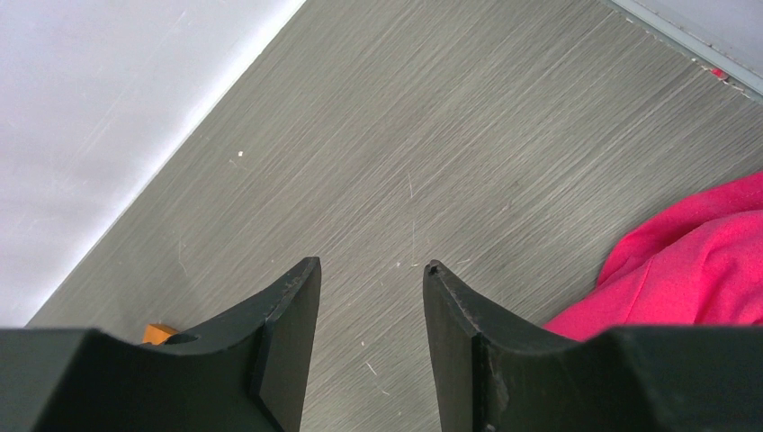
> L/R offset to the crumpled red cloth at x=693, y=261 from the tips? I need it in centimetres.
18.7 to the right
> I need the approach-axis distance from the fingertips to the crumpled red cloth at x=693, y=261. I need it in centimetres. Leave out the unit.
4.3
